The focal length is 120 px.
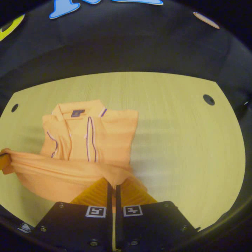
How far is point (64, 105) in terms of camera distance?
31.0 cm

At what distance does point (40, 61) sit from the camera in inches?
11.36

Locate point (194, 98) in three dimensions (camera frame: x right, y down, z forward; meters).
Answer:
(0.238, -0.107, 0.325)

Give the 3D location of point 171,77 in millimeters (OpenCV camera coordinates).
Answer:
(181, -213, 378)

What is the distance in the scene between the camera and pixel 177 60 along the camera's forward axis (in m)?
0.330

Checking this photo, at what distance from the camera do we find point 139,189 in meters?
0.102

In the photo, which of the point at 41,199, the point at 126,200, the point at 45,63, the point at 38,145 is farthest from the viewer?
the point at 45,63

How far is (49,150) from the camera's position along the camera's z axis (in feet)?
0.773

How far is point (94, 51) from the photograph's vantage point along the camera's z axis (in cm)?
30.4

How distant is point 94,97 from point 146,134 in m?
0.204

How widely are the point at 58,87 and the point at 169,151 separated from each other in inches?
17.97

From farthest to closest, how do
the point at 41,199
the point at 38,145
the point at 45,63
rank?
the point at 45,63 > the point at 38,145 > the point at 41,199

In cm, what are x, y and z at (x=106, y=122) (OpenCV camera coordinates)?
(-5.0, -1.1, 27.9)

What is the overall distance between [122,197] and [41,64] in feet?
1.849

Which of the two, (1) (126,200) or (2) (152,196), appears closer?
(1) (126,200)

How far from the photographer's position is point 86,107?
30.8 cm

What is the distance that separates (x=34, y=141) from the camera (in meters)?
0.252

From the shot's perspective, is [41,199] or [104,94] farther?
[104,94]

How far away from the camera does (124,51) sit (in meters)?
0.316

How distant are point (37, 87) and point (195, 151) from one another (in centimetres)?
66.8

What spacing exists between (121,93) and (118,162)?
230 mm

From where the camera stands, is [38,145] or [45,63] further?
[45,63]

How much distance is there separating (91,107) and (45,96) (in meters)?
0.230
